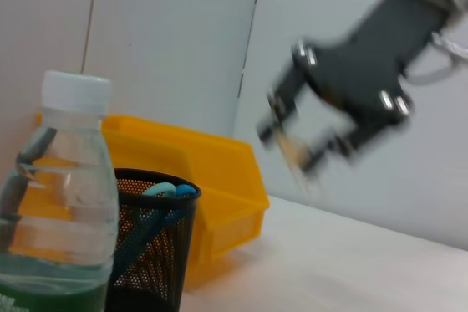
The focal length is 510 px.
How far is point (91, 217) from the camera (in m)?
0.234
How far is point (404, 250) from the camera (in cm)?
67.8
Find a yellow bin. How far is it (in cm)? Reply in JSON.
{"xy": [220, 165], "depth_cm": 56.5}
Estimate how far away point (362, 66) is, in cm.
39.3
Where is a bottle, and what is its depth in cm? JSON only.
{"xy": [51, 247], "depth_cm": 22.9}
